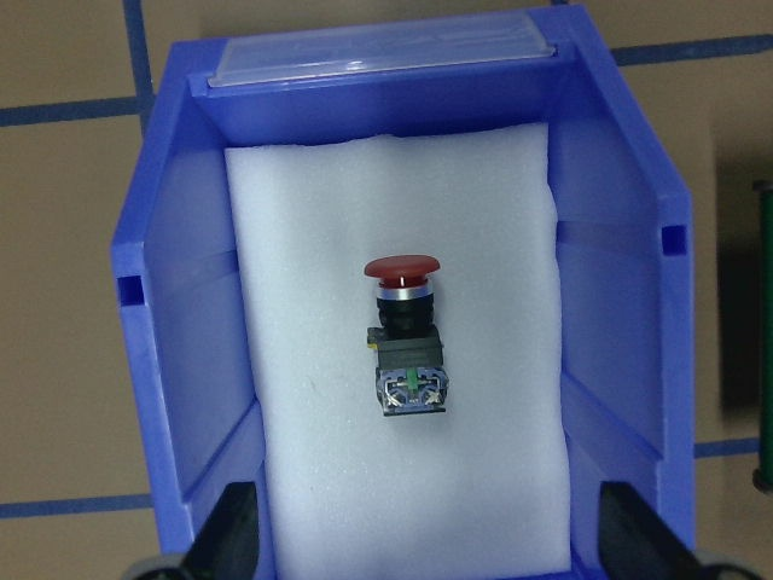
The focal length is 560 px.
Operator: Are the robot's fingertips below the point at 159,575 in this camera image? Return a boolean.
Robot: false
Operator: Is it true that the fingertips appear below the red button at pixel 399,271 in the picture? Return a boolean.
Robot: true
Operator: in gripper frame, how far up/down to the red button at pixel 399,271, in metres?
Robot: 0.055 metres up
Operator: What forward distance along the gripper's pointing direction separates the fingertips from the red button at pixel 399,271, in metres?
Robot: 0.113 metres
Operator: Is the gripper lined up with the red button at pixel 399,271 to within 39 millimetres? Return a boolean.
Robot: false
